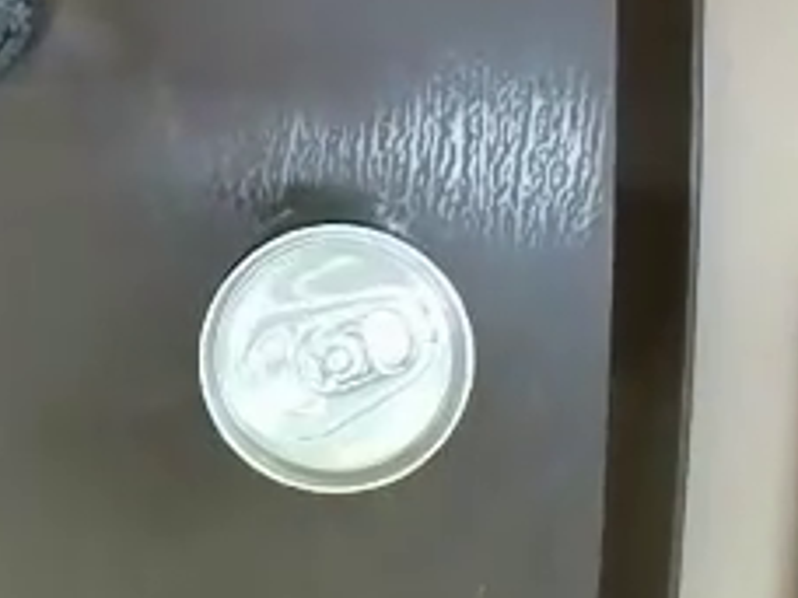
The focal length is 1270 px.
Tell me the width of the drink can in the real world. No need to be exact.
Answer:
~5 centimetres
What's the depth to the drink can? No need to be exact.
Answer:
~23 centimetres
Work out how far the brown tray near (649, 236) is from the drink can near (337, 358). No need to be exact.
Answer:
~14 centimetres
